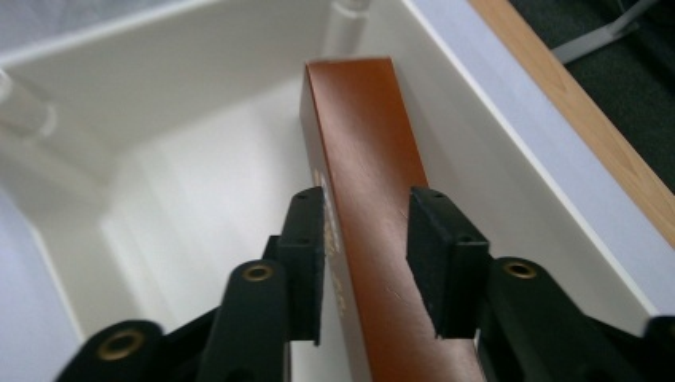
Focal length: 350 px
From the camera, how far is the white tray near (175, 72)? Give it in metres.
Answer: 0.176 metres.
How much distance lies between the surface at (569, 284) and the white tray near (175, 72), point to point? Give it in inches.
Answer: 8.8 inches.
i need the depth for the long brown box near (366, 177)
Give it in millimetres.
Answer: 166 millimetres.
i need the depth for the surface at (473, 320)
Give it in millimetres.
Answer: 77 millimetres.
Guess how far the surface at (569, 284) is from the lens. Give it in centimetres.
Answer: 16.8 centimetres.
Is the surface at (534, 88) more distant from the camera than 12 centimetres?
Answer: Yes.
